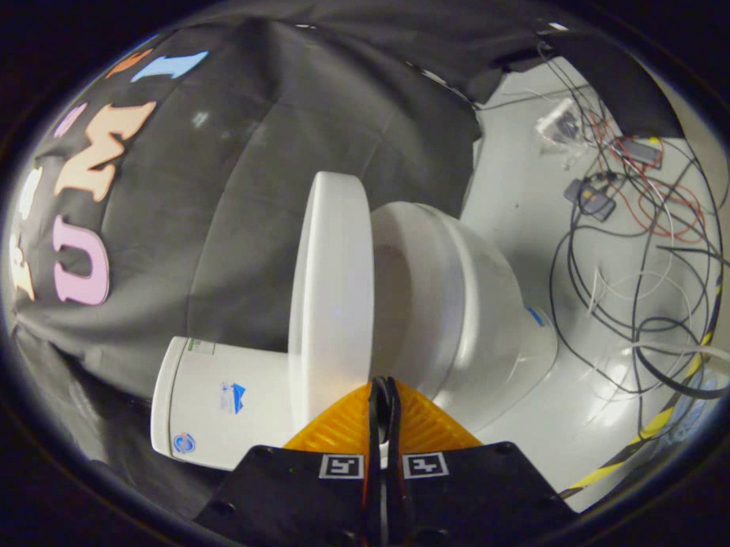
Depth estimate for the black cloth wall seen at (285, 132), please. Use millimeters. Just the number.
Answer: 566
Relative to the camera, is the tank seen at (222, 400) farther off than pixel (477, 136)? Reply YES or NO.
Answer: NO
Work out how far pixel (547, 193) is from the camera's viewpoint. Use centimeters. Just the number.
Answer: 47.5
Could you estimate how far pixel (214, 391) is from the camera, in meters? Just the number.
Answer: 0.368
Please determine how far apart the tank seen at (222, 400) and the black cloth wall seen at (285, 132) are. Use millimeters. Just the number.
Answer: 715
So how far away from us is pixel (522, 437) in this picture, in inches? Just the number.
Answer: 13.4
